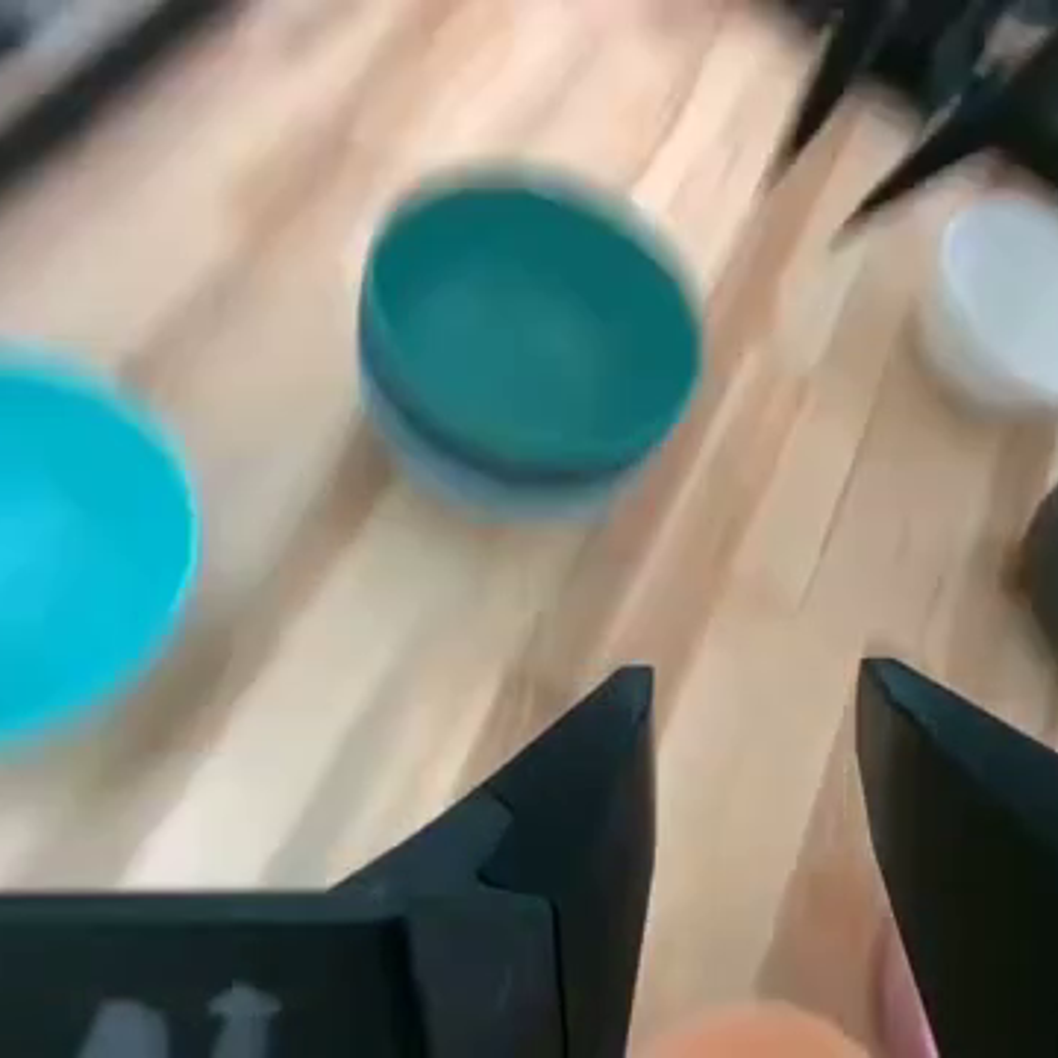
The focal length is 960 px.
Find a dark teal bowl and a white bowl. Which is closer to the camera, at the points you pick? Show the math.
Dark teal bowl: at (527, 307), depth ≈ 45.5 cm
White bowl: at (1030, 324), depth ≈ 64.5 cm
Comparison: 45.5 < 64.5
Closer to the camera: dark teal bowl
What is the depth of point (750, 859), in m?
0.461
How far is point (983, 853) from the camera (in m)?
0.073
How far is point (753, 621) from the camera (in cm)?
51.2
